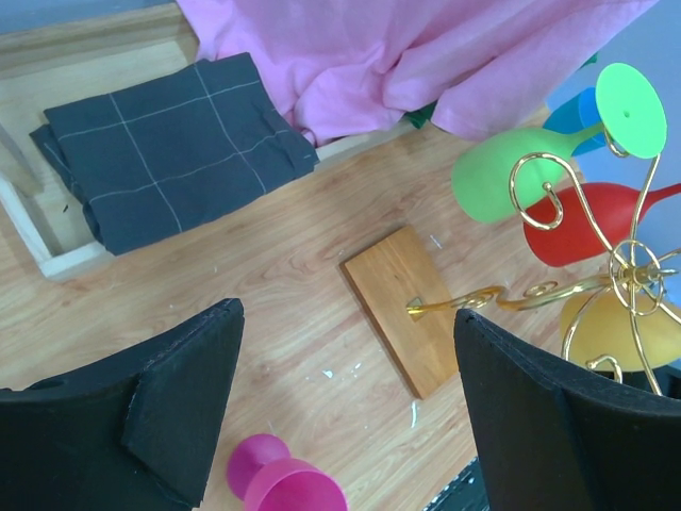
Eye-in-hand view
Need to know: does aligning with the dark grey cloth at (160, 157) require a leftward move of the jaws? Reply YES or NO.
YES
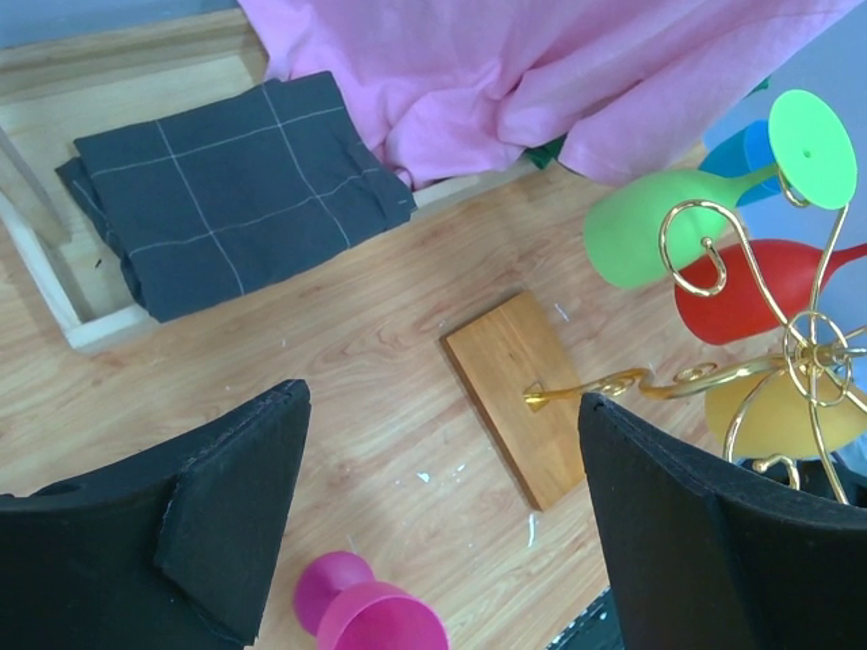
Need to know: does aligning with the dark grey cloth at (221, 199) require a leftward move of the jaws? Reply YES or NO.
YES
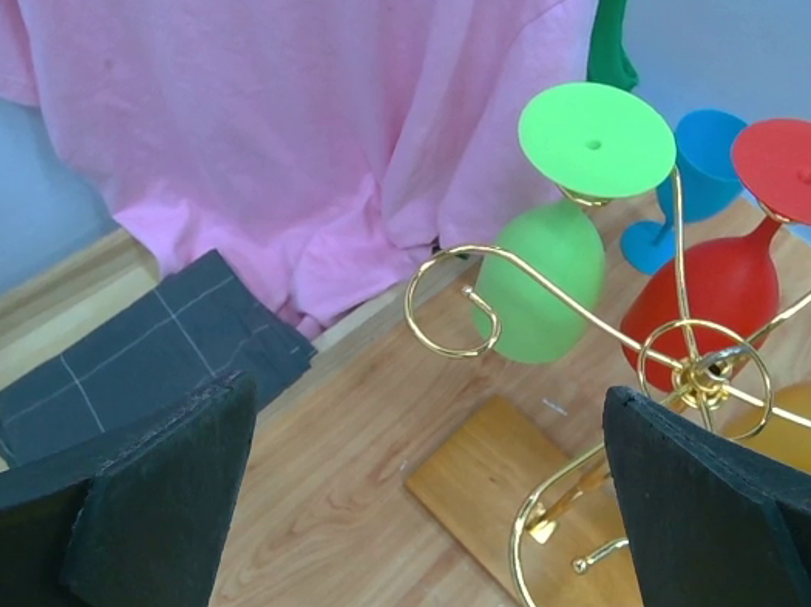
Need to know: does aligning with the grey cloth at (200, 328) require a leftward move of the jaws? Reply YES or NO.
YES
